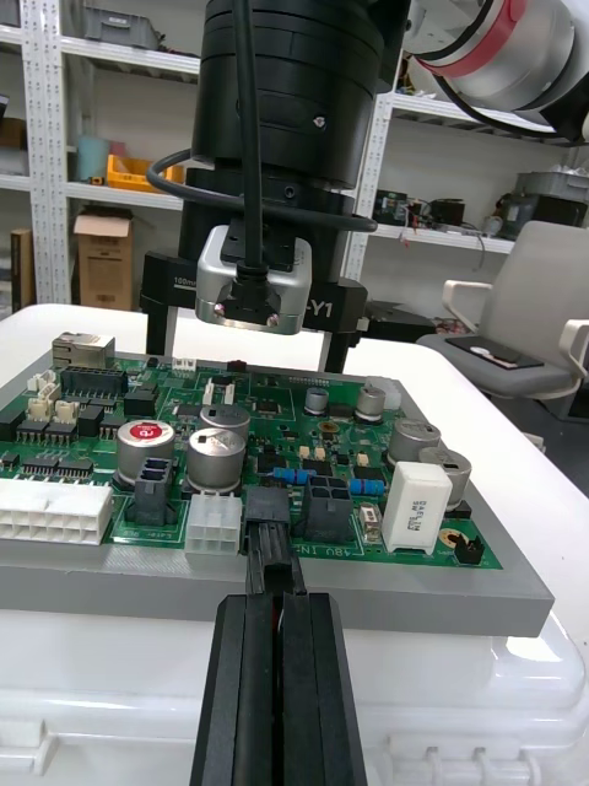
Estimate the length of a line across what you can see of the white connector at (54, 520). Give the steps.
Physical size ≈ 1.6 cm
Opposite edges: (53, 542), (57, 483)
Size in the image = √((57 - 53)² + (542 - 483)²) = 59 px
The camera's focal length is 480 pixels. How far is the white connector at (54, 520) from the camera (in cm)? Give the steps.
Depth = focal length · physical size / size in the image = 480 · 1.6 / 59 = 13.0 cm
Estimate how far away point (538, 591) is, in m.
0.130
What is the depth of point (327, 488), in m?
0.140
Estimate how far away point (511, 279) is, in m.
1.929
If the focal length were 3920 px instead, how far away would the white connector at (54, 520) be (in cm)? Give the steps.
Depth = focal length · physical size / size in the image = 3920 · 1.6 / 59 = 106.3 cm
